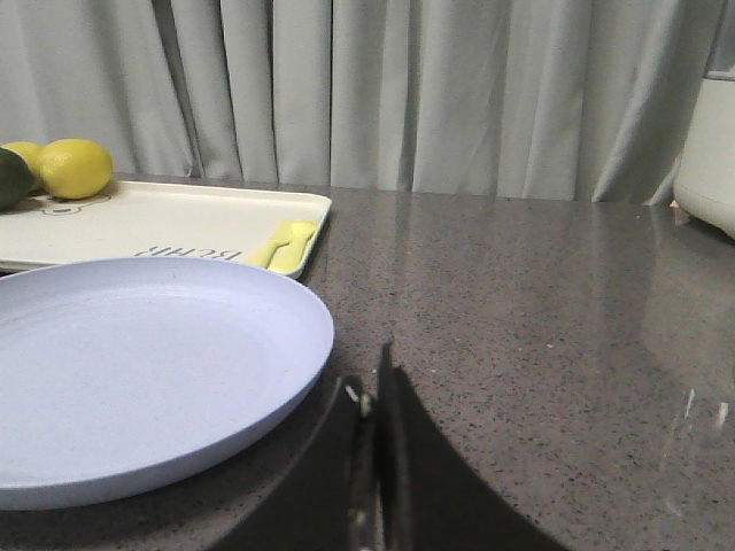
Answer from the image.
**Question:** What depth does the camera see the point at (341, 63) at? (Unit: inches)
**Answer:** 28in, roughly.

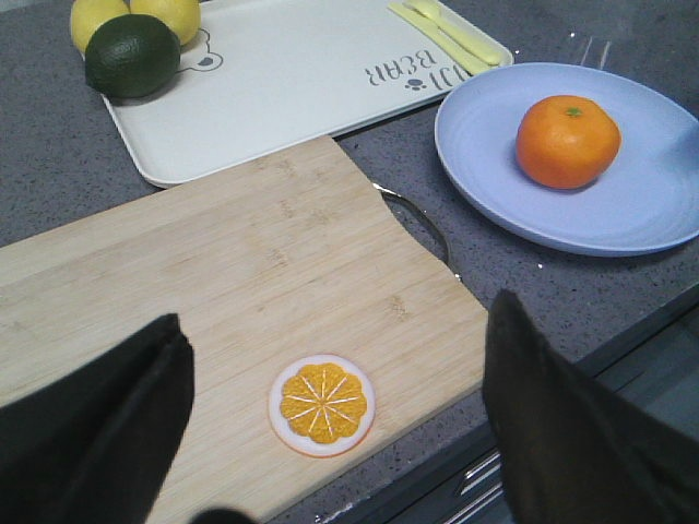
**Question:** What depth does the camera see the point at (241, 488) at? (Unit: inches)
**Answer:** 11in, roughly.

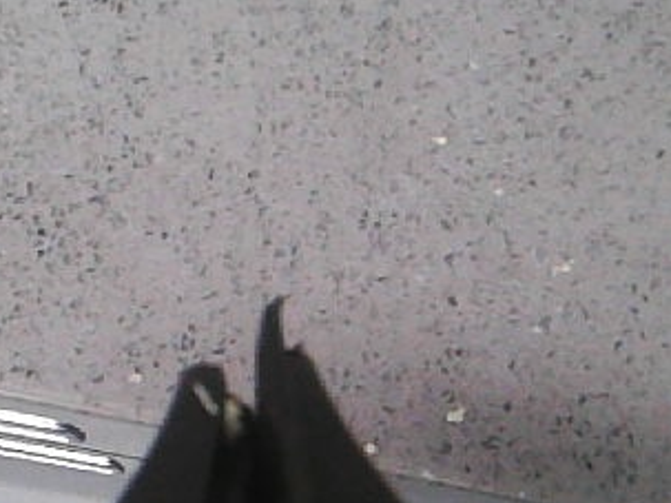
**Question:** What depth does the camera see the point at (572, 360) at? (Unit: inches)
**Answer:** 11in, roughly.

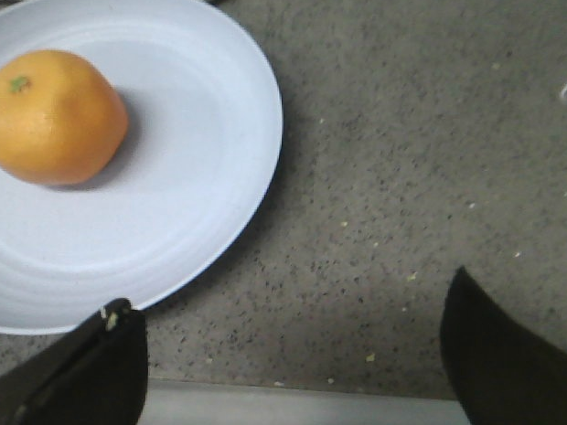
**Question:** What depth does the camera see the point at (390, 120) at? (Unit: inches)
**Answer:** 11in, roughly.

